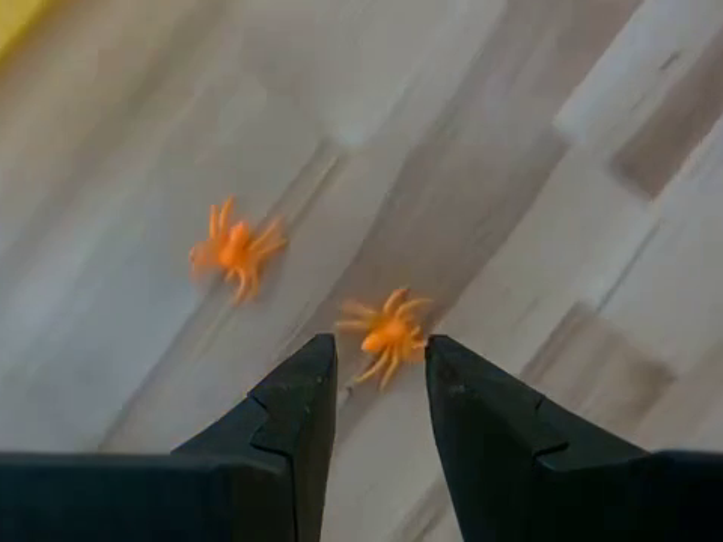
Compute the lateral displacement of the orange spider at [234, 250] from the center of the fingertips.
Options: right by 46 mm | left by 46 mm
left by 46 mm
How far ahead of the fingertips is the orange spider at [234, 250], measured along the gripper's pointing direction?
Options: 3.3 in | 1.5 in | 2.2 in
2.2 in
